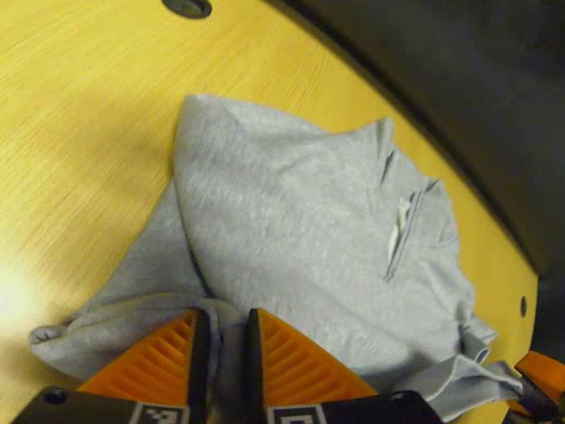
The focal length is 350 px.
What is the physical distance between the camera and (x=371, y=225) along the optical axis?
305 mm

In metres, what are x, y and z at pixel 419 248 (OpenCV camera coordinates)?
(0.142, 0.045, 0.335)

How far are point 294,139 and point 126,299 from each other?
189 millimetres

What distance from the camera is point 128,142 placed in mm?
207

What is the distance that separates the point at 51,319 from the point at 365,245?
0.25m

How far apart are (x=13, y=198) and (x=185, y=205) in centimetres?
10.6

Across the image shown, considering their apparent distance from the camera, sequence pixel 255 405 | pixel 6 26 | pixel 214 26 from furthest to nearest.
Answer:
pixel 214 26 > pixel 6 26 > pixel 255 405

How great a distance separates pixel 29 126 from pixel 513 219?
0.67 metres

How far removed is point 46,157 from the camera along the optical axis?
171mm

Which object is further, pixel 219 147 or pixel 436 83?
pixel 436 83

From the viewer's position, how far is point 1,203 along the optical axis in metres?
0.15

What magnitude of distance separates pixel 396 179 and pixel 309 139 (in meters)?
0.12

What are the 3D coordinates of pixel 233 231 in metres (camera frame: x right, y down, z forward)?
(-0.028, 0.013, 0.194)

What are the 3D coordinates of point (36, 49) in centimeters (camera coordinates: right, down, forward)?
(-17.9, -13.3, 17.6)

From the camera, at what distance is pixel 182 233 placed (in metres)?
0.20

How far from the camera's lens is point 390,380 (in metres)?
0.23

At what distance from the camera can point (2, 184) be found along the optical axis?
15.1cm

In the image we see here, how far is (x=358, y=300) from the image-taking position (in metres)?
0.26

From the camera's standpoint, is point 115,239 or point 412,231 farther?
point 412,231

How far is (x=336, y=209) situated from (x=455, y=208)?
0.26 m

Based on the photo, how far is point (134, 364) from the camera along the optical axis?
0.296 ft

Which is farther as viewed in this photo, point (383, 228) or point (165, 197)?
point (383, 228)

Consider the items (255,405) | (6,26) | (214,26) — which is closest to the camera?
(255,405)
